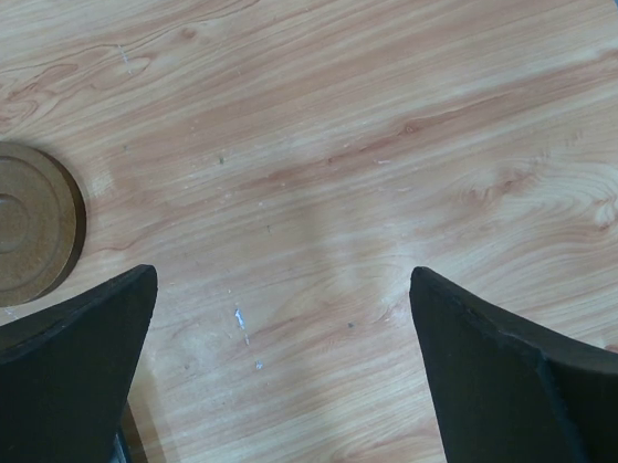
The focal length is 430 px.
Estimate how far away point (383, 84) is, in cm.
27.6
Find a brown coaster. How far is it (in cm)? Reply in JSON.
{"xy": [17, 204], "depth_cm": 28.7}
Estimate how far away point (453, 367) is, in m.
0.108
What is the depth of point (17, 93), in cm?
29.4
